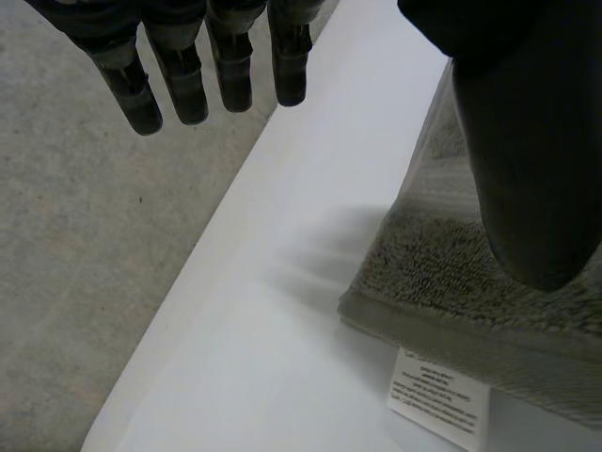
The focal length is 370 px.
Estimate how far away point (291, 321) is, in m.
0.259
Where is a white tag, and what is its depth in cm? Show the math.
Pixel: (439, 396)
Opposite edges: (427, 429), (453, 370)
Span in pixels = sqrt((453 - 427)^2 + (429 - 370)^2) = 64 px
True span ≈ 2.5 cm
Distance from the camera = focal length * true span / span in pixels = 370 * 2.5 / 64 = 14.5 cm
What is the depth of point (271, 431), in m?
0.218
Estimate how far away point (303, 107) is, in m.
0.495
